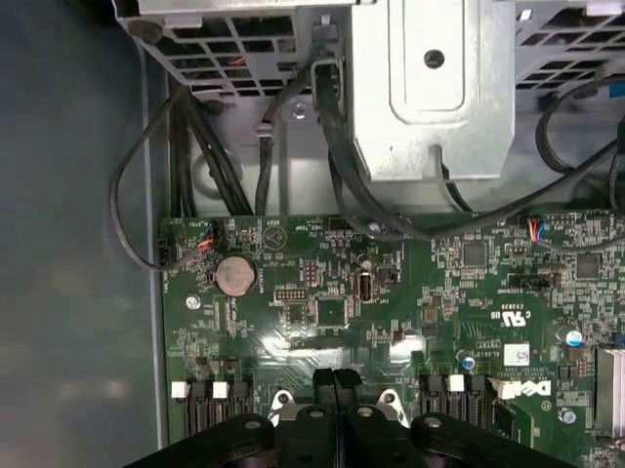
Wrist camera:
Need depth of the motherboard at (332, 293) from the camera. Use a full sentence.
The range from the camera to the motherboard at (332, 293) is 20.1 cm.
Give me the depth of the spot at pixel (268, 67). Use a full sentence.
The camera is separated from the spot at pixel (268, 67) by 16.4 cm.
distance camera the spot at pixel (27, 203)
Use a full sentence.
The range from the camera to the spot at pixel (27, 203) is 11.6 cm.
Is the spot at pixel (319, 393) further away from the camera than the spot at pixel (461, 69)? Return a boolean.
True
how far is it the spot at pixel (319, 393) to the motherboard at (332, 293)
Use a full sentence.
As the crow flies, the spot at pixel (319, 393) to the motherboard at (332, 293) is 7.1 cm.
